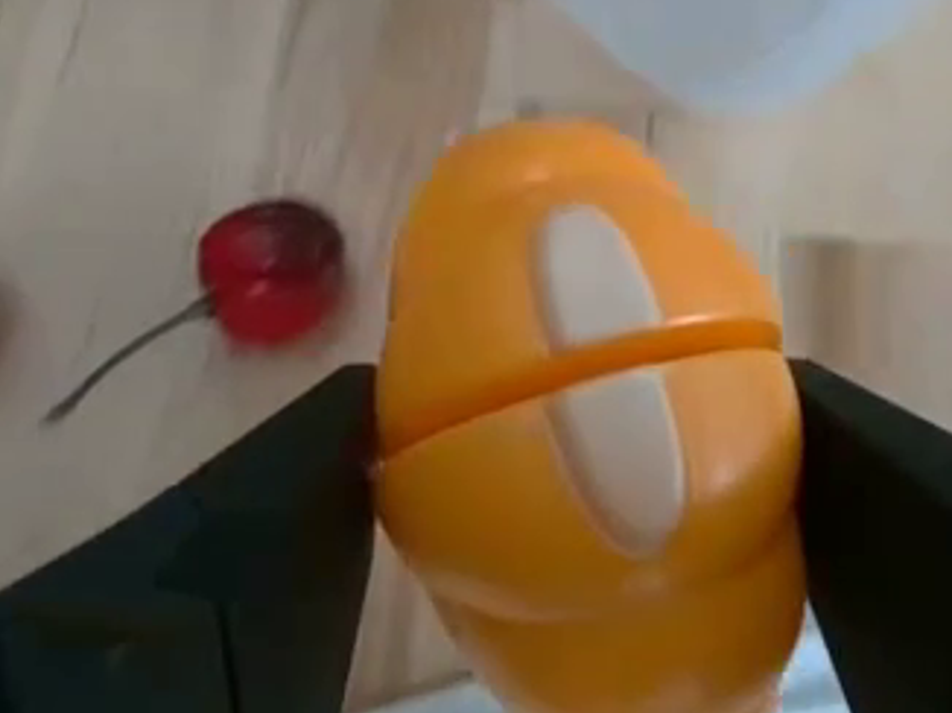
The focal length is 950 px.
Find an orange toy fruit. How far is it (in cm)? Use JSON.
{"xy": [585, 398], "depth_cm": 8.1}
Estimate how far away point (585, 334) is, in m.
0.083
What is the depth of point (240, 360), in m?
0.151
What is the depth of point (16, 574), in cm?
13.8
